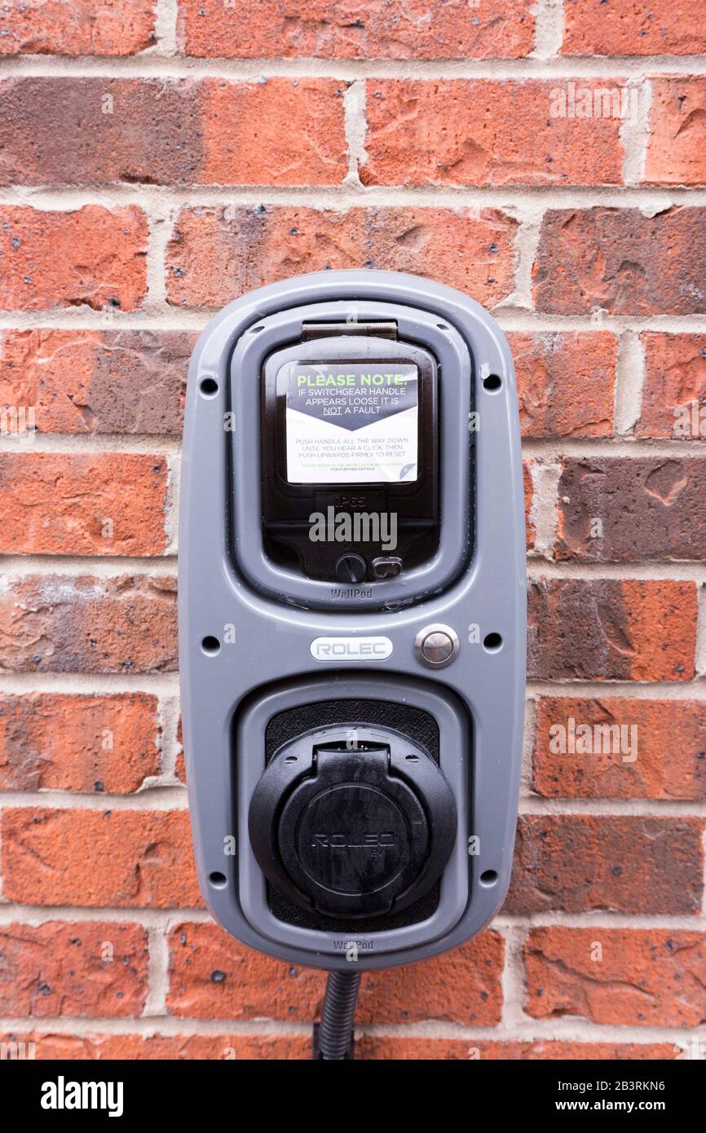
Q1. How long is the grey plastic housing located at <304, 615>, as best you can tell (mm)?
A1. I'd guess 389 mm.

Q2. how wide would u say the grey plastic housing located at <304, 615> is
Give it in mm.
A2. About 194 mm, judging by the image.

Q3. I'd like the distance from the camera to the warning sticker located at <350, 421>. Give it in mm.
A3. Roughly 575 mm from the viewpoint.

Q4. Check whether the width of the electric vehicle charging point located at <355, 622> is under 100 mm. Reply YES or NO.
A4. NO.

Q5. Give an estimate of the distance between the rolec embossed logo located at <350, 648> and the warning sticker located at <350, 421>. Give it in mm.
A5. It's about 124 mm.

Q6. What's the camera depth reading for the electric vehicle charging point located at <355, 622> (mm)?
A6. About 593 mm from the camera.

